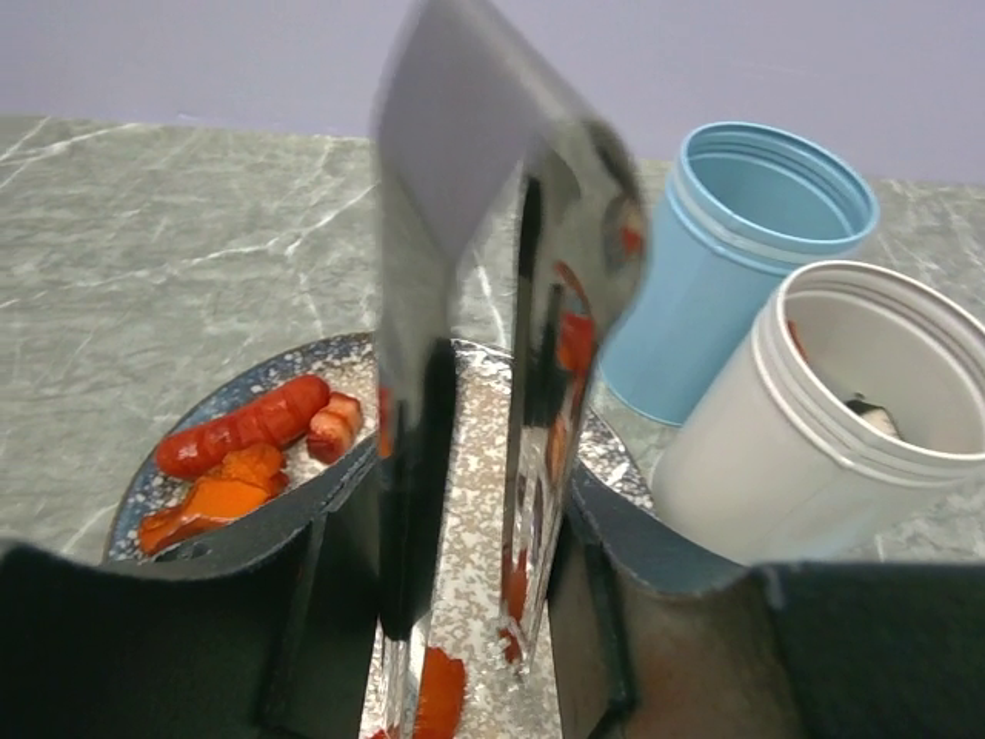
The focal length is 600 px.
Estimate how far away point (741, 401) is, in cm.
26.5
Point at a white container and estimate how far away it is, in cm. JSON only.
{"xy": [774, 473], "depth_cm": 25.5}
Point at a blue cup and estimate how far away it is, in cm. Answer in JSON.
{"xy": [761, 203], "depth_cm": 36.9}
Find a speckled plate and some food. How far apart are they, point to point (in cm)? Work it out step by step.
Speckled plate: at (500, 708), depth ≈ 26.9 cm
Food: at (274, 419), depth ≈ 31.3 cm
Difference across the image ≈ 17.2 cm
Depth difference = 31.3 - 26.9 = 4.4 cm
Total distance = √(difference across the image² + depth difference²) = √(17.2² + 4.4²) = 17.8 cm
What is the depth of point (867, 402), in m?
0.31
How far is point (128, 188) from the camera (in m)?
0.46
